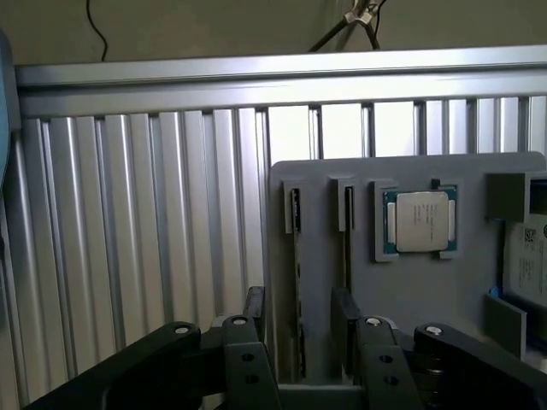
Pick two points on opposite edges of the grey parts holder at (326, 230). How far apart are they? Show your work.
True span ≈ 17.5 cm
Edges: (269, 273), (497, 265)
Apparent span = √((497 − 269)² + (273 − 265)²) = 228 px
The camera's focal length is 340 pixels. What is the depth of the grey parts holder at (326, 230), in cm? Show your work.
Distance = focal length × true span ÷ apparent span = 340 × 17.5 ÷ 228 = 26.1 cm
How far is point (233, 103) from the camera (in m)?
0.25
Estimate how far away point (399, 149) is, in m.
0.25
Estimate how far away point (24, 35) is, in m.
1.08
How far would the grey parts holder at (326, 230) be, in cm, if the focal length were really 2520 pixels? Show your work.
Distance = focal length × true span ÷ apparent span = 2520 × 17.5 ÷ 228 = 193.4 cm
